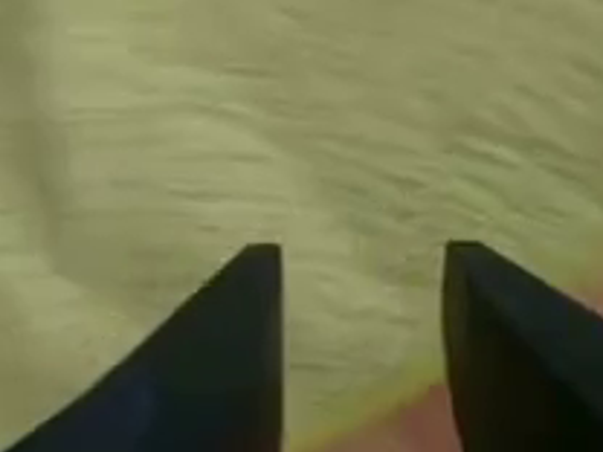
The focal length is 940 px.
[request] How much larger is the depth of pixel (369, 424) than that of pixel (117, 378)? A rough figure will do. Say it as you would aloud.
[reply] Seventy-one millimetres
[request] what is distance of pixel (163, 212) to the camera
A rough figure will do. Say it as you would aloud.
[reply] One hundred fifty-four millimetres
[request] At what distance from the camera does pixel (155, 99) appear? A rough figure will do. Say it as you would aloud.
[reply] One hundred fifty-five millimetres
[request] What's the depth of pixel (436, 42) in this frame? A rough figure will do. Say it as you would aloud.
[reply] One hundred forty-six millimetres
[request] From this vantage point, how far off is pixel (218, 172)? A rough figure will do. Say it as you would aloud.
[reply] One hundred fifty-two millimetres
[request] In the actual world, pixel (163, 212) is how far from pixel (436, 42)? A rough figure will do. Say it as you would aloud.
[reply] Fifty-one millimetres
[request] Tell me the distance between pixel (218, 172) and pixel (117, 378). A rough figure will do. Say it as you would aloud.
[reply] Eighty-two millimetres
